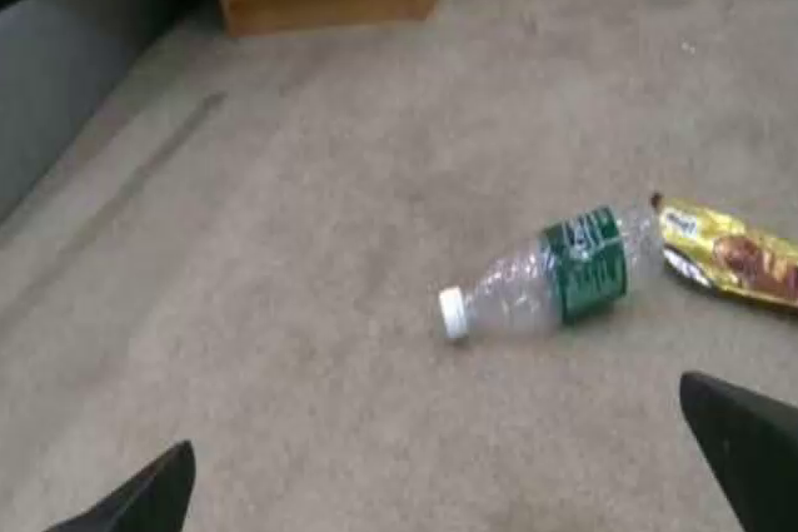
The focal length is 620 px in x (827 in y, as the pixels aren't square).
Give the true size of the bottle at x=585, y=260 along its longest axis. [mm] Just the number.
181

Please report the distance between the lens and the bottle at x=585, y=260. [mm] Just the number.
465

